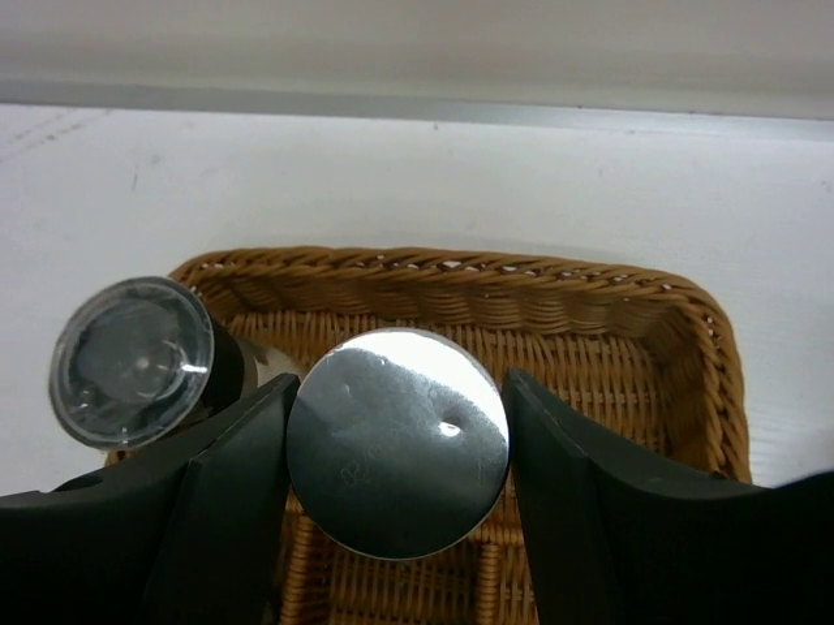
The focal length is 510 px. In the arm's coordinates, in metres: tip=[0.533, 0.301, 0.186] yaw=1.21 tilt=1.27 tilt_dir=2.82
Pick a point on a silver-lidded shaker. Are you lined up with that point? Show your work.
Silver-lidded shaker: pixel (398, 449)
Spot straight below the gripper: (402, 383)
Error right in the image ≈ 0.003 m
Error up in the image ≈ -0.023 m
Image right, in the arm's axes = (cos(yaw), sin(yaw)) = (cos(1.21), sin(1.21)) = (0.353, 0.936)
Image up, in the arm's axes = (-sin(yaw), cos(yaw)) = (-0.936, 0.353)
Move = error right · image right + error up · image up = 0.003 · (0.353, 0.936) + (-0.023) · (-0.936, 0.353) = (0.023, -0.005) m
Goal = tip + move = (0.533, 0.301) + (0.023, -0.005) = (0.556, 0.296) m
Length of the move = √(0.023² + (-0.005)²) = 0.024 m
Lined up (within 0.02 m)? 0.024 ≥ 0.02, so no
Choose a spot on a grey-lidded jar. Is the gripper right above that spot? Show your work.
Grey-lidded jar: pixel (130, 361)
Spot straight below the gripper: (402, 383)
Error right in the image ≈ -0.096 m
Error up in the image ≈ 0.015 m
Image right, in the arm's axes = (cos(yaw), sin(yaw)) = (cos(1.21), sin(1.21)) = (0.353, 0.936)
Image up, in the arm's axes = (-sin(yaw), cos(yaw)) = (-0.936, 0.353)
Move = error right · image right + error up · image up = -0.096 · (0.353, 0.936) + 0.015 · (-0.936, 0.353) = (-0.048, -0.085) m
Goal = tip + move = (0.533, 0.301) + (-0.048, -0.085) = (0.485, 0.216) m
Length of the move = √((-0.048)² + (-0.085)²) = 0.098 m
Lined up (within 0.02 m)? 0.098 ≥ 0.02, so no
